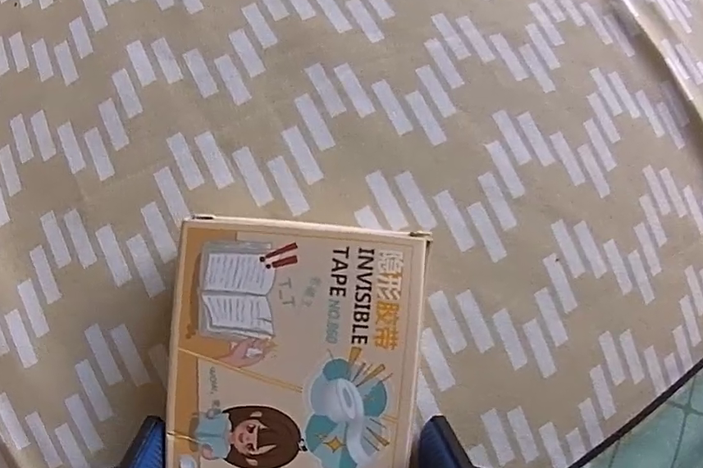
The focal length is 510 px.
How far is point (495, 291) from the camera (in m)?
0.124
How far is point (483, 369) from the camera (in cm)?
12.4
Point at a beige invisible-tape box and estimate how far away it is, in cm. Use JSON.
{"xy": [296, 326], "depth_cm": 11.0}
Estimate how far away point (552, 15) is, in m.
0.125
